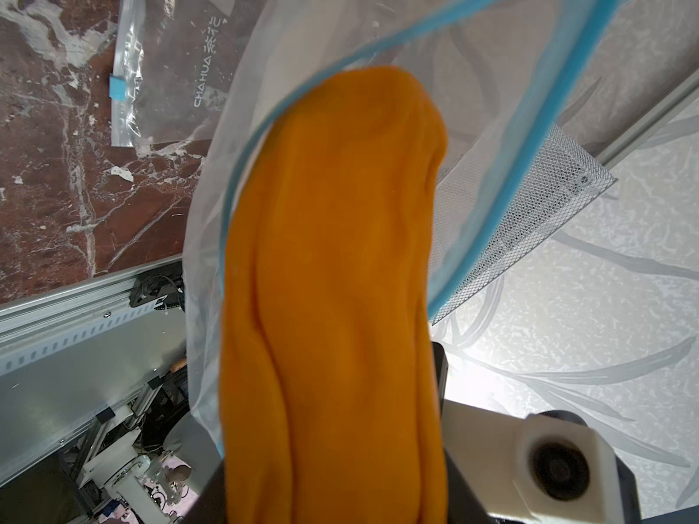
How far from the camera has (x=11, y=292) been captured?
0.892ft

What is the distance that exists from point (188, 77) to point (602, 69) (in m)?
0.609

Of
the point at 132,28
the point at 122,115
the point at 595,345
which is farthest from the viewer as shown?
the point at 595,345

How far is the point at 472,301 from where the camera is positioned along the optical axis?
0.653 metres

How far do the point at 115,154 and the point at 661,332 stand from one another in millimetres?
839

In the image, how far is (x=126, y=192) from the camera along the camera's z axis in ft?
0.956

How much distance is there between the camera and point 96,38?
0.615 ft

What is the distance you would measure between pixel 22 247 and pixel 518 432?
394mm

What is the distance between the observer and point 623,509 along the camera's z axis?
0.376 feet

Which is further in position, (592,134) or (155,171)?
(592,134)

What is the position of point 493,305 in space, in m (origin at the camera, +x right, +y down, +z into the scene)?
(0.303, 0.086, 0.638)

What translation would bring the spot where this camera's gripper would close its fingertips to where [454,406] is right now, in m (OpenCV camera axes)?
(0.065, 0.029, 0.079)

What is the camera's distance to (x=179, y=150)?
0.305m

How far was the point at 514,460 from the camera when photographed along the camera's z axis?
13.2 cm

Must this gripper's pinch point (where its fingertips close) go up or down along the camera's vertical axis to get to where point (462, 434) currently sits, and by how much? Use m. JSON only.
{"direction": "down", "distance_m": 0.037}

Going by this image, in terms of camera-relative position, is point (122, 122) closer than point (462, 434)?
No

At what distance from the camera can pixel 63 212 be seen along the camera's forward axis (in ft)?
0.837

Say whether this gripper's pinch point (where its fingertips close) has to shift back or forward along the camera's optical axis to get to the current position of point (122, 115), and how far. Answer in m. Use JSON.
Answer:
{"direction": "forward", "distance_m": 0.129}

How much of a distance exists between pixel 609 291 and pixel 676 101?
0.291 meters

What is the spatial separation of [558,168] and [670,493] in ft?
2.121

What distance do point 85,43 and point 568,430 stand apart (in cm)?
33.5

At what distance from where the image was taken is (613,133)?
500 millimetres

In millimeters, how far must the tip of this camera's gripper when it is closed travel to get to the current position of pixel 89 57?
267

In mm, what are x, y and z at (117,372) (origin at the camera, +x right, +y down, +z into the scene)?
(-475, 211, 581)

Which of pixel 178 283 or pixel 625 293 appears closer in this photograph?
pixel 178 283

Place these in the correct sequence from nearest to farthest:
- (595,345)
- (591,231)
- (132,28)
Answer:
(132,28)
(591,231)
(595,345)

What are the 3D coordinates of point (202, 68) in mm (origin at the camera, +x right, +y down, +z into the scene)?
(-131, -161, 256)
